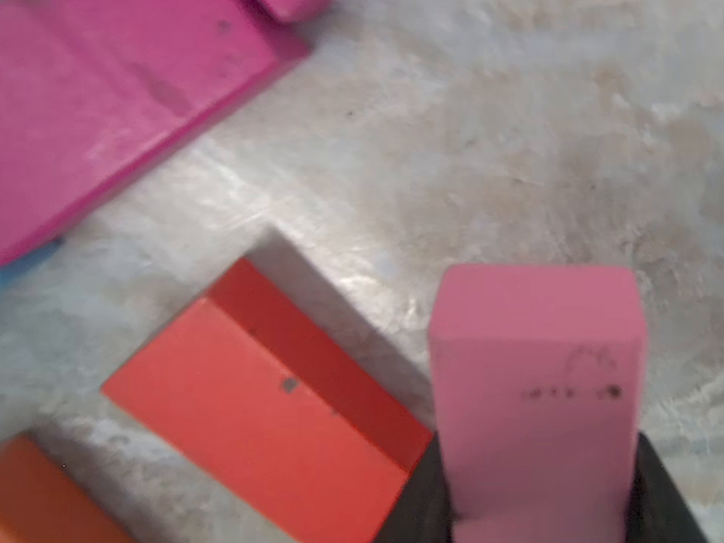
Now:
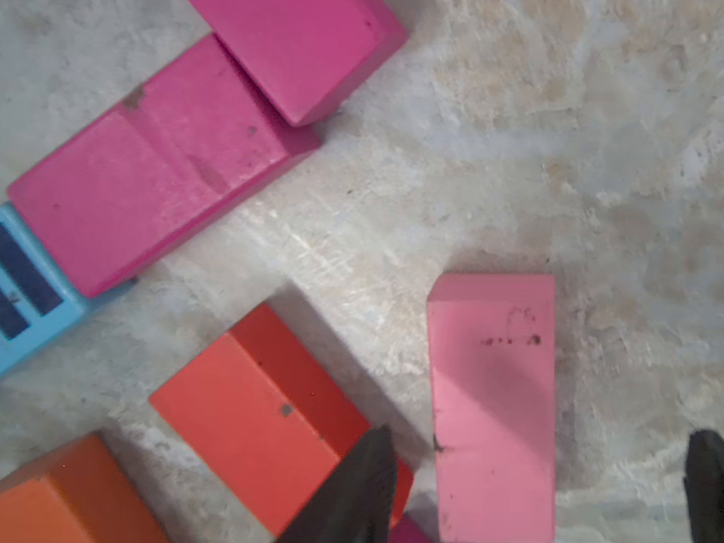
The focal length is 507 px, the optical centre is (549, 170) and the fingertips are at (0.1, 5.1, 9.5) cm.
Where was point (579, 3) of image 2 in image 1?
out of view
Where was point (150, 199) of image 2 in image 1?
[78, 128]
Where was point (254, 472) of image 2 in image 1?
[250, 458]
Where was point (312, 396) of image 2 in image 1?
[316, 365]
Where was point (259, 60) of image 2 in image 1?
out of view
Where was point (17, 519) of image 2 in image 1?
out of view
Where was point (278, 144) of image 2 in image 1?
[262, 46]
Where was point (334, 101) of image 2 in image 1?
out of view
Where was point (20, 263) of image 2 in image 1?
out of view
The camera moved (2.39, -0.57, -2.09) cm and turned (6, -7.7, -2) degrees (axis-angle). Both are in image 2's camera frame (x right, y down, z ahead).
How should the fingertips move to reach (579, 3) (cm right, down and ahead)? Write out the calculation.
In image 1: out of view, so can't triangulate
Estimated depth ≈ 11.4 cm
Right of the camera ≈ 0.7 cm
Down from the camera ≈ -3.5 cm
Offset = (right, down, depth) - fingertips = (0.7, -3.5, 11.4) - (0.1, 5.1, 9.5) = (0.6, -8.6, 1.9) cm
If I closed now, would that point be between the fingertips? no
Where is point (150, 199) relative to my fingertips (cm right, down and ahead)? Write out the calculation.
In image 1: (78, 128)
Lens distortion: small
Without the rotation = (78, 128) rotated by (-6, 7.7, 2) degrees = (194, 169)
Disparity in x = 194 - 150 = 44 px
Pixels from centre = 194 - 549 = -355 px
Depth = (focal length × move right - pixels from centre × move ahead) / disparity = (507 × 2.39 - (-355) × (-2.09)) / 44 = (1211.73 - 741.95) / 44 = 469.78 / 44 = 10.7 cm
Right of the camera = (x - centre x) × depth / focal length = (150 - 549) × 10.7 / 507 = -8.4 cm
Down from the camera = (y - centre y) × depth / focal length = (199 - 170) × 10.7 / 507 = 0.6 cm
Offset = (right, down, depth) - fingertips = (-8.4, 0.6, 10.7) - (0.1, 5.1, 9.5) = (-8.5, -4.5, 1.2) cm
If I closed now, would that point be between the fingertips? no
